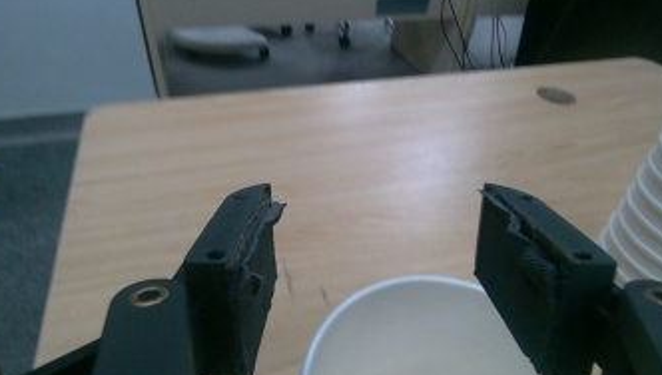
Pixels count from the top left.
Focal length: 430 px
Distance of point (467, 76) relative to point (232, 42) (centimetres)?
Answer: 157.4
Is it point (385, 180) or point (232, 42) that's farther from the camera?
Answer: point (232, 42)
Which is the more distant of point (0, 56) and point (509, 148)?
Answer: point (0, 56)
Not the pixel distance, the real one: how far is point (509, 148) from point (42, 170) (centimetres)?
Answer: 140.3
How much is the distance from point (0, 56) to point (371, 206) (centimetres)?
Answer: 143.8
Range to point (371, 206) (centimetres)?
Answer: 36.0
